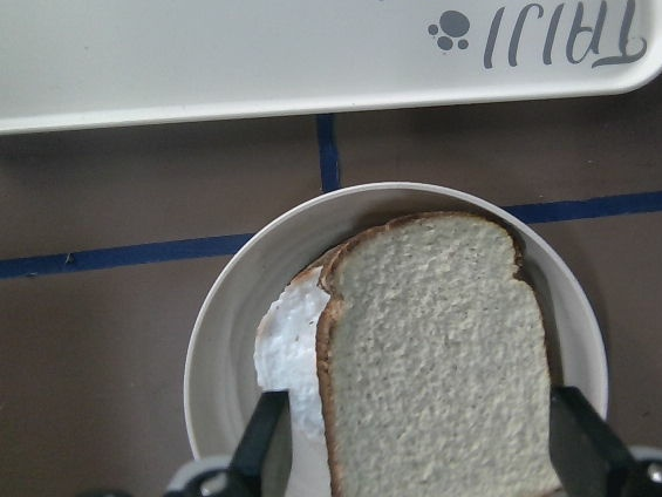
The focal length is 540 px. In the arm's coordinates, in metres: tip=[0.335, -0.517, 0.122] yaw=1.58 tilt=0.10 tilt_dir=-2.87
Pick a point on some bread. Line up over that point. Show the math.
Bread: at (434, 358)
Going straight down, the gripper lands at: (411, 353)
Error right in the picture ≈ 0.010 m
Error up in the picture ≈ -0.003 m
Picture right, in the arm's axes = (cos(yaw), sin(yaw)) = (cos(1.58), sin(1.58)) = (-0.009, 1.000)
Picture up, in the arm's axes = (-sin(yaw), cos(yaw)) = (-1.000, -0.009)
Move = error right × picture right + error up × picture up = 0.010 × (-0.009, 1.000) + (-0.003) × (-1.000, -0.009) = (0.003, 0.010) m
New position = tip + move = (0.335, -0.517) + (0.003, 0.010) = (0.338, -0.507) m
Distance to move = √(0.003² + 0.010²) = 0.010 m
Already lined up (within 0.02 m)? 0.010 < 0.02, so yes
